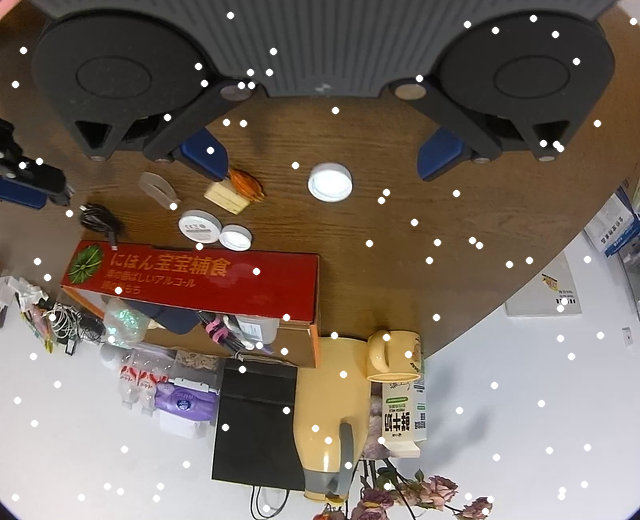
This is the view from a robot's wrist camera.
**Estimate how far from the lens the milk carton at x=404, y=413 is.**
51.1 cm

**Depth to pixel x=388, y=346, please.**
45.8 cm

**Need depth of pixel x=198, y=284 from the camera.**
26.8 cm

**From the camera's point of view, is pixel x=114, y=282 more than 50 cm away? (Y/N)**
N

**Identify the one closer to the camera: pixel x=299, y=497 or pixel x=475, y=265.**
pixel x=475, y=265

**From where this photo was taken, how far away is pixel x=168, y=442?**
57.8 cm

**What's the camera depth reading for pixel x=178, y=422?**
54.9 cm

